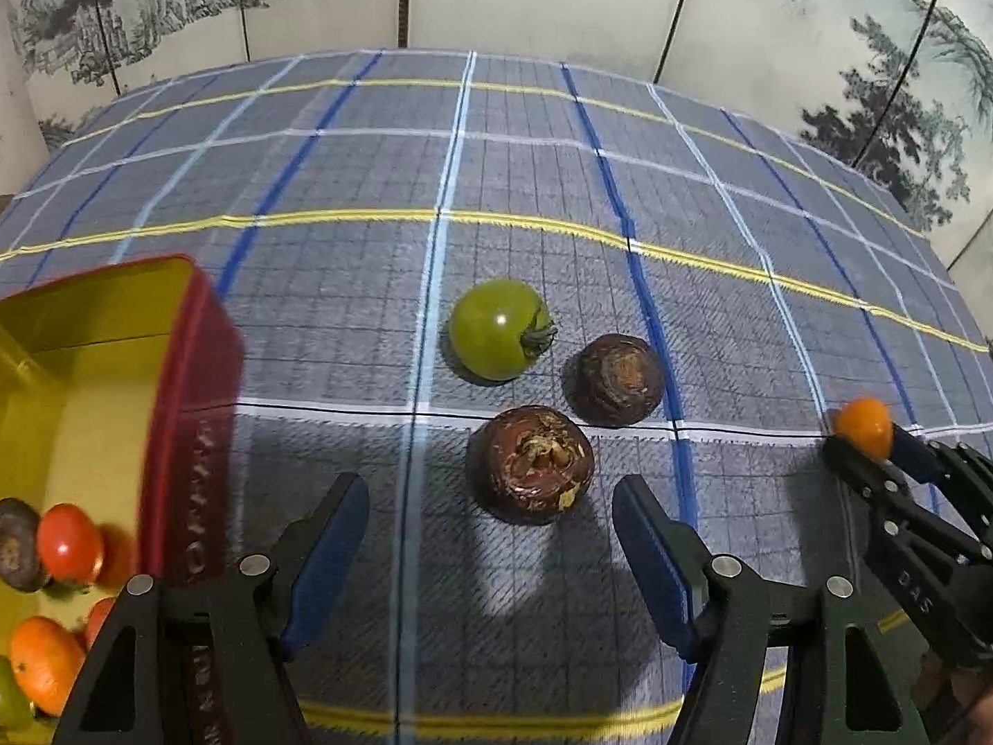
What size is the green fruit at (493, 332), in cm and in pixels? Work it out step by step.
Actual span ≈ 3.6 cm
Edge pixels: (462, 362), (537, 292)
Span in pixels = √((537 − 462)² + (362 − 292)²) = 103 px
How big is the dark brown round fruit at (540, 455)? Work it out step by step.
Actual span ≈ 4.0 cm
Edge pixels: (478, 502), (578, 427)
Span in pixels = √((578 − 478)² + (502 − 427)²) = 125 px
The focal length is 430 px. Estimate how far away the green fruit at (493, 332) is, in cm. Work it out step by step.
Distance from the camera = focal length × actual span ÷ span in pixels = 430 × 3.6 ÷ 103 = 15.0 cm
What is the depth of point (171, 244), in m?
0.189
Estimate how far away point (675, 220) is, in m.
0.240
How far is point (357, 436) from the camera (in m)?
0.146
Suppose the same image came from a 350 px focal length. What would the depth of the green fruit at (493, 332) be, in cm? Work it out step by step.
Distance from the camera = focal length × actual span ÷ span in pixels = 350 × 3.6 ÷ 103 = 12.2 cm
